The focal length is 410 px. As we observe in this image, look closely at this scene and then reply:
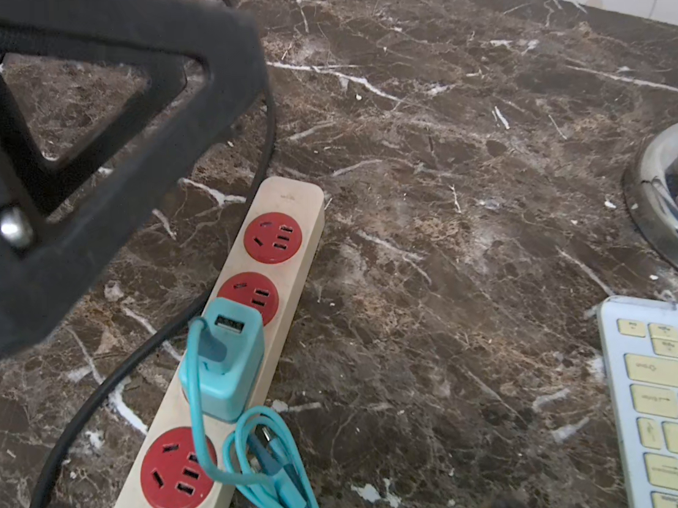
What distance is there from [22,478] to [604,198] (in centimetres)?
41.1

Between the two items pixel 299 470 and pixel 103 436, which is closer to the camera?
pixel 299 470

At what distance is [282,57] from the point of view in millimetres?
412

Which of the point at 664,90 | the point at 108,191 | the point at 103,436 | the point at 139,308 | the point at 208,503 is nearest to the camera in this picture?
the point at 108,191

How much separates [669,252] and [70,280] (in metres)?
0.340

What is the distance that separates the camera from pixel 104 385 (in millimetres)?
225

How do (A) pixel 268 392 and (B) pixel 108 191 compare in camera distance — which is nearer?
(B) pixel 108 191

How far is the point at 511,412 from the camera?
236mm

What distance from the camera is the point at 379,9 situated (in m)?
0.460

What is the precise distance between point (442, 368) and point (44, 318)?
218 mm

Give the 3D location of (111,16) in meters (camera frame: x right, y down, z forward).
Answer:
(-0.042, -0.041, 0.073)

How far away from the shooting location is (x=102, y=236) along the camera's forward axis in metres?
0.077

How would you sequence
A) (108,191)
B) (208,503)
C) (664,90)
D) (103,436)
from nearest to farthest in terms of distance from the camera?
(108,191)
(208,503)
(103,436)
(664,90)

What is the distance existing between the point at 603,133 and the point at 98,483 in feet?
1.389

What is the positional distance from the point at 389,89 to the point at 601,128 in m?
0.170

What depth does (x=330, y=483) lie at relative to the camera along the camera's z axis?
20.9cm

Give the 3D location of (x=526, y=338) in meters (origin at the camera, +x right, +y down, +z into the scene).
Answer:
(0.110, 0.048, 0.261)

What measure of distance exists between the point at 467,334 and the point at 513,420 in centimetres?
5.0

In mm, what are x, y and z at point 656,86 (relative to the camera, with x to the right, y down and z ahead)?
(261, -128, 396)

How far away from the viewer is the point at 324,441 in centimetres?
22.0

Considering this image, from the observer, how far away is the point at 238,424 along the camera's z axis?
0.181 metres

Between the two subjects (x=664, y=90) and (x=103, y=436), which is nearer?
(x=103, y=436)

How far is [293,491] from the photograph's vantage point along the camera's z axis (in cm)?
17.7
